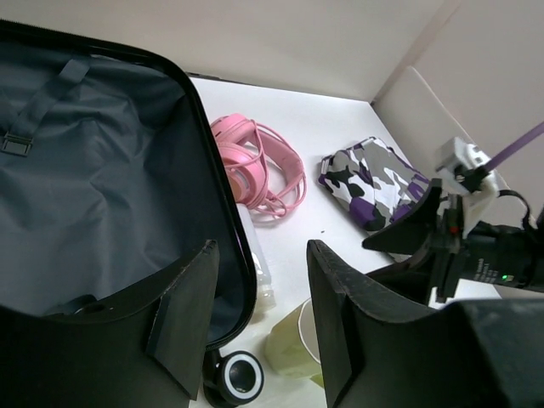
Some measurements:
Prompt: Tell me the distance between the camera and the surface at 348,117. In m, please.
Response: It's roughly 0.891m from the lens.

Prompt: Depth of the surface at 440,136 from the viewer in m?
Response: It's about 0.872m away.

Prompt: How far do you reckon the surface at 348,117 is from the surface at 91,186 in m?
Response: That's roughly 0.675m.

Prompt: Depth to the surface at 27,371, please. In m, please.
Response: 0.040m from the camera.

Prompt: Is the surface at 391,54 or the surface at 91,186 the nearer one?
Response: The surface at 91,186.

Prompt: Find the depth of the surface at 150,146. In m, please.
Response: Estimated at 0.514m.

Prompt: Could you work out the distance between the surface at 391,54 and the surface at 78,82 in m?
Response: About 0.776m, straight-line.

